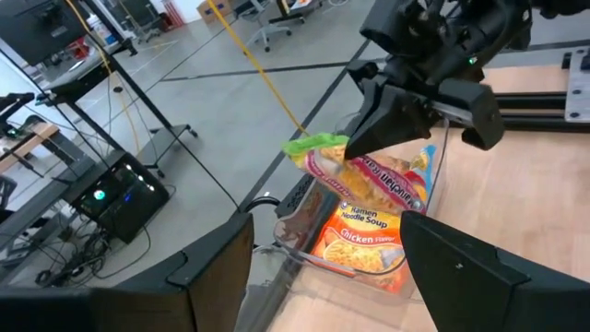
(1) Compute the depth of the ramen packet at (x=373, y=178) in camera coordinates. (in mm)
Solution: 315
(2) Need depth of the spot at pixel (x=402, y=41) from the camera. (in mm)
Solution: 241
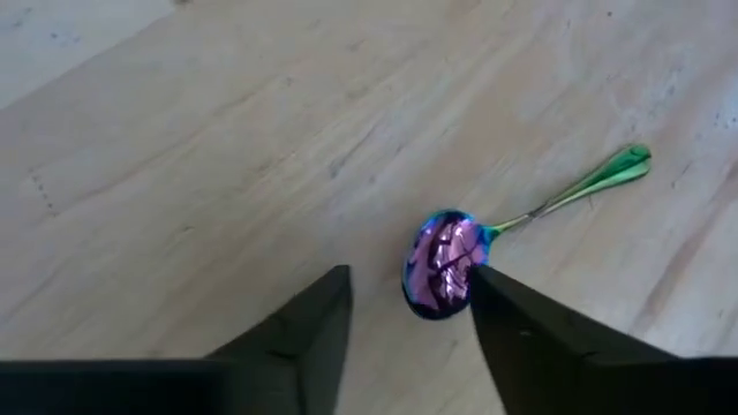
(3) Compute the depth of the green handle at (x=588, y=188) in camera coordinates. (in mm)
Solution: 145
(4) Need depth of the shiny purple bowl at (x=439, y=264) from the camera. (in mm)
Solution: 100
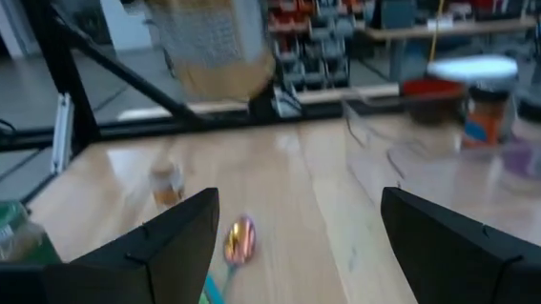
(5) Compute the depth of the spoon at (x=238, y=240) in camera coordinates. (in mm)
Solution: 330
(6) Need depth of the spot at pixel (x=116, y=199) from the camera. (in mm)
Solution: 444
